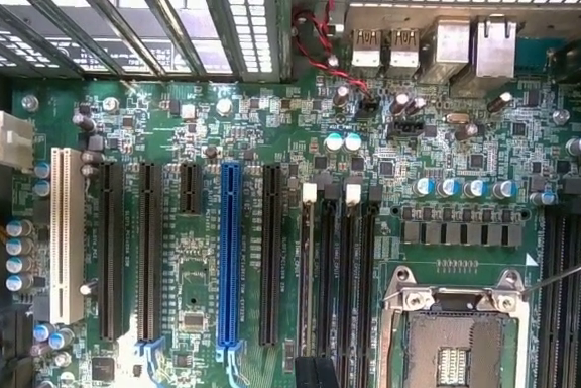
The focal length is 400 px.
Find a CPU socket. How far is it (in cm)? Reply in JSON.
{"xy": [457, 349], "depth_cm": 20.3}
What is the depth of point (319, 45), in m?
0.185
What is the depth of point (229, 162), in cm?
19.8
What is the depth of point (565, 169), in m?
0.200
